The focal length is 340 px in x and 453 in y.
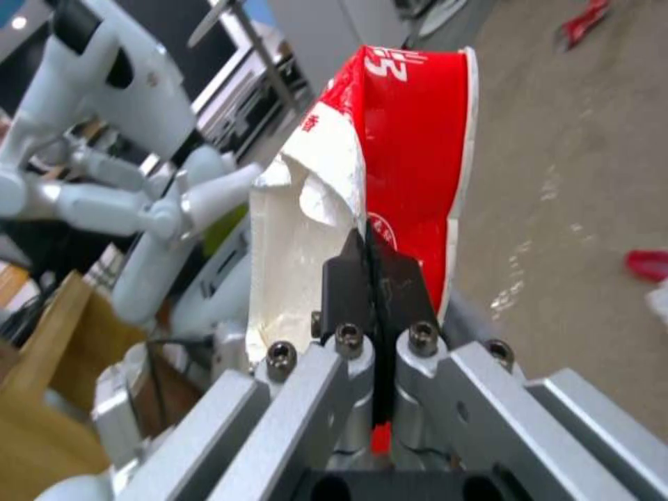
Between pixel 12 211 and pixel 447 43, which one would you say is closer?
pixel 12 211

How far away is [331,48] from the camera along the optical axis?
170.0 cm

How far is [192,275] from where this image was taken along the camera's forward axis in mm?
1197

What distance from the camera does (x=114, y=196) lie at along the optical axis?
34.80 inches

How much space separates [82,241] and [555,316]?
2.47 metres

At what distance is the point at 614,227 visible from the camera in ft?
2.05

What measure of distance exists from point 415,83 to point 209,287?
1044mm

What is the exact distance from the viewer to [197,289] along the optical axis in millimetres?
1104

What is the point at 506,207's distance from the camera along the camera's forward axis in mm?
809

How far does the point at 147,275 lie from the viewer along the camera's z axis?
41.11 inches

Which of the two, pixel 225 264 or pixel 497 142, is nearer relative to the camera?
pixel 497 142

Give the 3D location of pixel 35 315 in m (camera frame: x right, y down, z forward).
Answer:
(-1.035, 0.172, 1.158)

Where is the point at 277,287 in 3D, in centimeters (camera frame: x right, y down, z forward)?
(-2.7, 1.3, 15.9)

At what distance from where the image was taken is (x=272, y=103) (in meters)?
2.80

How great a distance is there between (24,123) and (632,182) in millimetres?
1320

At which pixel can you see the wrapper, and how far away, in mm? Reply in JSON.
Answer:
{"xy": [410, 140], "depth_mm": 154}

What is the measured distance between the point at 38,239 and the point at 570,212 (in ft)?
8.41

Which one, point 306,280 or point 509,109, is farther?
point 509,109
